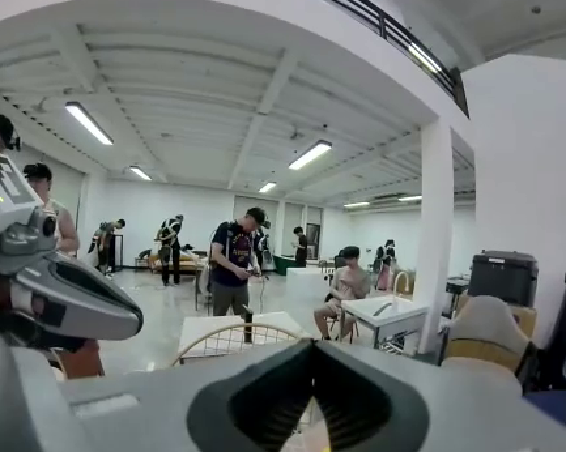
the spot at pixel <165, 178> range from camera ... 4845 mm
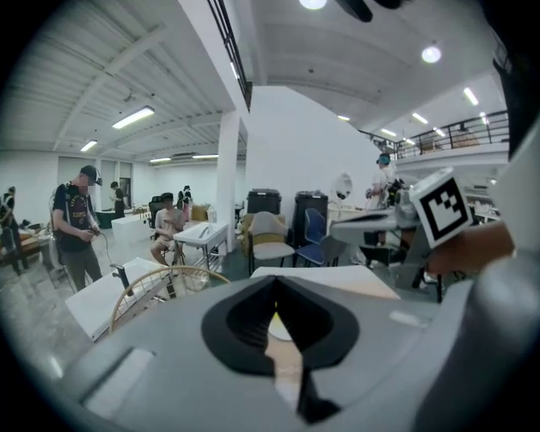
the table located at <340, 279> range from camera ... 544 mm
